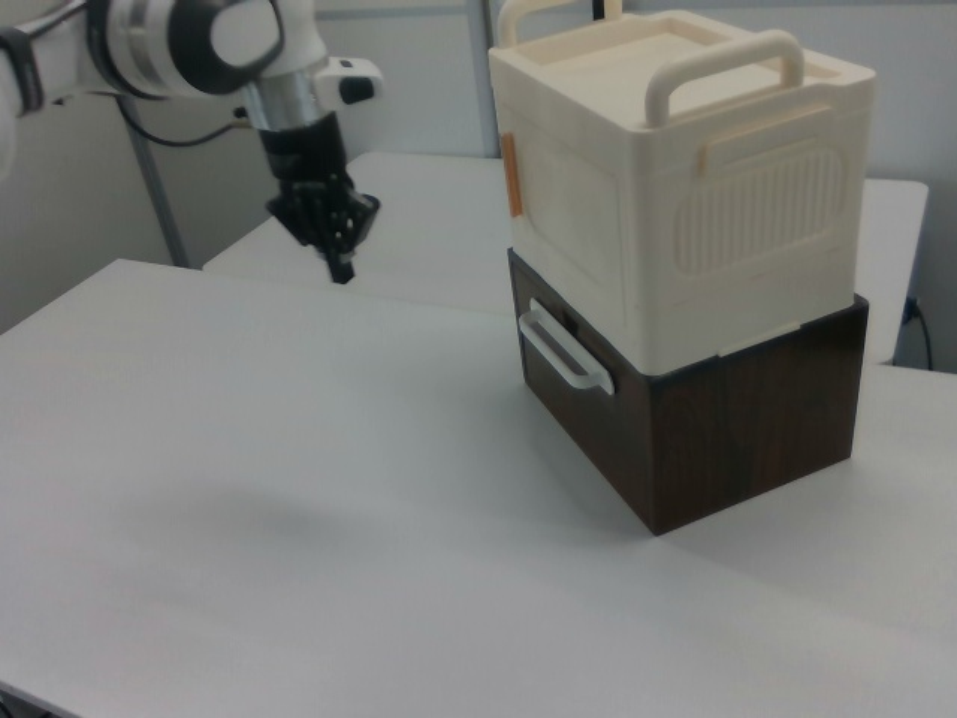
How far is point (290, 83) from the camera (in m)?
0.804
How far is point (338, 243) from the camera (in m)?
0.920
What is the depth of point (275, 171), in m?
0.867
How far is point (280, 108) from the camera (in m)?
0.814
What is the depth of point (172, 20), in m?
0.694
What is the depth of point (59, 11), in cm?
75.2
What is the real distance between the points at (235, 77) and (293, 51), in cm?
8.1
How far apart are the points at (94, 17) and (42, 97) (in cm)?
7.9
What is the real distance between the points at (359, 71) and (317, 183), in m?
0.117
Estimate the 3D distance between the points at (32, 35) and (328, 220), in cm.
29.9
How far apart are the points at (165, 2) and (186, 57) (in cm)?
4.3
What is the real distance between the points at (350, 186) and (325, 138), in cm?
5.7
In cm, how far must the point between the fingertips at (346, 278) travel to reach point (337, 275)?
1.3
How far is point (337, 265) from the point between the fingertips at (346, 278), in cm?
2.6
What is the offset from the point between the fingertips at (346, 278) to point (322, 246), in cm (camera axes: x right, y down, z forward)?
-2.0, -3.1, -3.0
